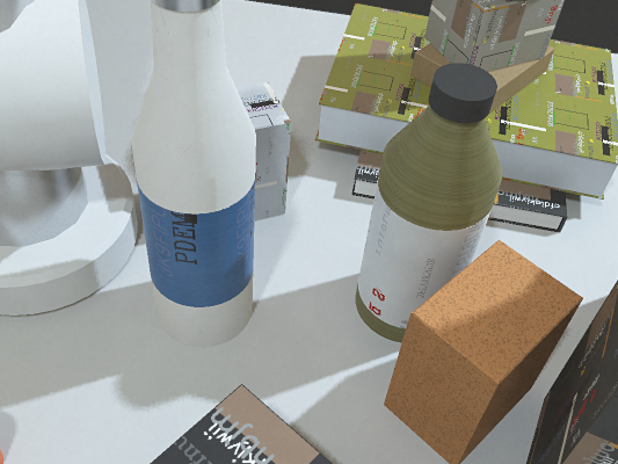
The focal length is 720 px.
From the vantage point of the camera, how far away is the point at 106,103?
58.0 centimetres

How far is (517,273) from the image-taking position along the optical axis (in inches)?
14.52

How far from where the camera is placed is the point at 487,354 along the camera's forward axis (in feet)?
1.094

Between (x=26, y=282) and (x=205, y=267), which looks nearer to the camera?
(x=205, y=267)

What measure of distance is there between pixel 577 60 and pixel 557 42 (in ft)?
0.091

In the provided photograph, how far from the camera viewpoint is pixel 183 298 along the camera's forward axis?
39.6 cm

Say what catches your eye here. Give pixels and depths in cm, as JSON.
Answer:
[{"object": "box", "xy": [489, 23], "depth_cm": 48.5}, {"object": "bottle", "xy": [195, 161], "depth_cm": 32.6}]

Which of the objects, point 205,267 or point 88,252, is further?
point 88,252

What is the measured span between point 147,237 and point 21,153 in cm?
7.6

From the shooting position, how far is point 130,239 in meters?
0.464

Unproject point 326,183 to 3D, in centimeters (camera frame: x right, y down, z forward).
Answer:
(1.3, -3.6, 53.5)

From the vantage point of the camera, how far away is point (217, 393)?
0.410 meters

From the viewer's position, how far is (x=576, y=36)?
2.404 meters

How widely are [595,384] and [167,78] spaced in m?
0.221

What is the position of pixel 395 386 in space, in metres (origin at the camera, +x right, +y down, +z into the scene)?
(0.047, 0.085, 0.392)

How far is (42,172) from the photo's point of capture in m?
0.399

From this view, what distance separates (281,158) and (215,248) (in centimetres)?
12.0
